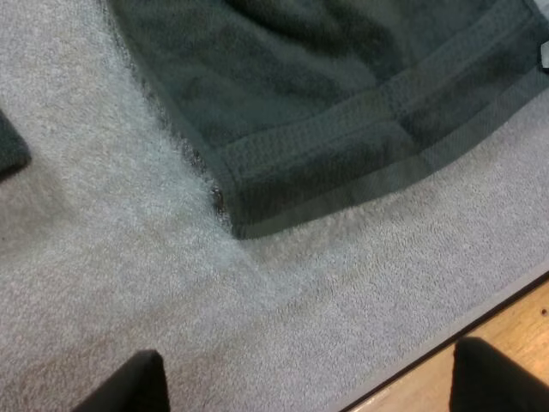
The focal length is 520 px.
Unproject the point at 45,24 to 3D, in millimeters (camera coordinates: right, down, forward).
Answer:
(-146, -117, 322)

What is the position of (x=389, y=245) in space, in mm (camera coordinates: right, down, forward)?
(67, 19, 333)

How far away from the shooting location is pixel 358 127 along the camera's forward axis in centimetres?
34.2

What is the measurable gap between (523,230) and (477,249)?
0.120 ft

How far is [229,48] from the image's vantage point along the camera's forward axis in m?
0.34

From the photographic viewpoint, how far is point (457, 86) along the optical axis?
1.173ft

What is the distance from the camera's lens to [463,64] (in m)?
0.36

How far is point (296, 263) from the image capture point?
32.2 cm

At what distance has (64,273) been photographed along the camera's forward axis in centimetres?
30.0

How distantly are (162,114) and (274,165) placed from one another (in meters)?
0.07

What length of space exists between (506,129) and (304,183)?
0.486 ft

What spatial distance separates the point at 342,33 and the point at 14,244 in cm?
24.2

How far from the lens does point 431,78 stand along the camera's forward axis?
355mm

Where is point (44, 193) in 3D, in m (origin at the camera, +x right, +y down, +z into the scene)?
(-0.139, -0.013, 0.305)

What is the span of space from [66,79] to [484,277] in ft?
0.95

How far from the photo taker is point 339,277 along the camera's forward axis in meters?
0.32

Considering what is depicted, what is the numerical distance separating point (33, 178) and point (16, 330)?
0.09 metres

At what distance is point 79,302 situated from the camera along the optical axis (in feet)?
0.98
